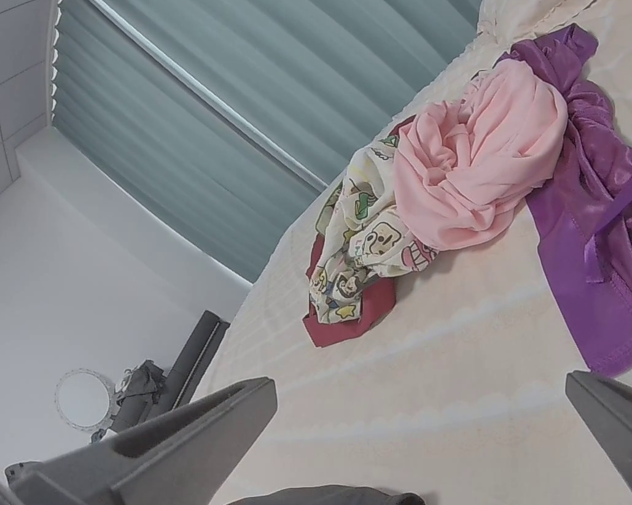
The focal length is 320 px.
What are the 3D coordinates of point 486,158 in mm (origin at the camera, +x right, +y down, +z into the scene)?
(158, -90, 262)

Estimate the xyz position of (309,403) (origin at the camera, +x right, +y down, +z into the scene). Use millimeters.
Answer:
(-15, 190, 393)

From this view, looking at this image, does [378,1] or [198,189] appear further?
[198,189]

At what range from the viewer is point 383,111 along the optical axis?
1.536 metres

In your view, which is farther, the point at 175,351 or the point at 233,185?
the point at 175,351

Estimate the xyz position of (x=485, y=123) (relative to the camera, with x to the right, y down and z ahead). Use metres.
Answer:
(0.168, -0.133, 0.276)

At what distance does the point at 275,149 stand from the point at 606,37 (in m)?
1.881

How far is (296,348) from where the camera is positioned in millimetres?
555

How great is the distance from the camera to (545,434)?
0.405ft

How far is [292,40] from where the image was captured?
1433mm

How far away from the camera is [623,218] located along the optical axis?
0.120 meters

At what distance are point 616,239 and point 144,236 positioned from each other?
10.616 feet

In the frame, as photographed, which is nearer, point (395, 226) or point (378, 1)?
point (395, 226)

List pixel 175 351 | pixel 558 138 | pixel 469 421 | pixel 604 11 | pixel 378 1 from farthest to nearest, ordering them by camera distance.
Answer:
pixel 175 351
pixel 378 1
pixel 604 11
pixel 558 138
pixel 469 421

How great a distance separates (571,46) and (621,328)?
363mm

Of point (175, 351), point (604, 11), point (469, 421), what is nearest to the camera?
point (469, 421)

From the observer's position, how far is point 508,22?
0.403 m

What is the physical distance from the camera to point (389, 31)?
123.7cm

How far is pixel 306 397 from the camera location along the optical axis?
414 mm

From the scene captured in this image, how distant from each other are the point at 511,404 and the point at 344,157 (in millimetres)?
1790

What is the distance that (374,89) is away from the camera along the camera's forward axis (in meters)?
1.466

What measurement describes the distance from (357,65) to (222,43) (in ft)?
2.594

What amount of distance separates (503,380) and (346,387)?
0.662 feet
